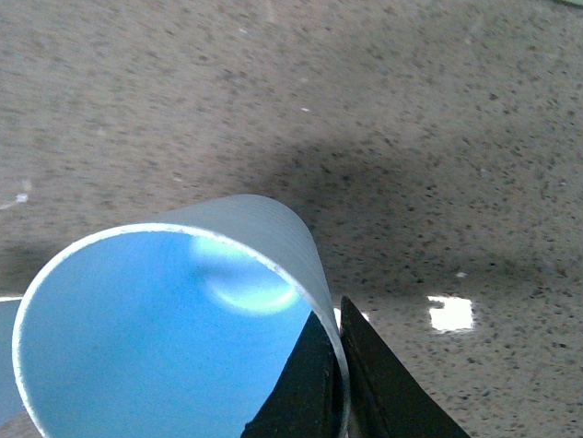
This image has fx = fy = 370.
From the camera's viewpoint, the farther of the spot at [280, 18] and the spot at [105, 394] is the spot at [280, 18].
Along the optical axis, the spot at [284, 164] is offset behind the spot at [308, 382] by 12.9 centimetres.
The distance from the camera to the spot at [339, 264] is 18.8 centimetres.
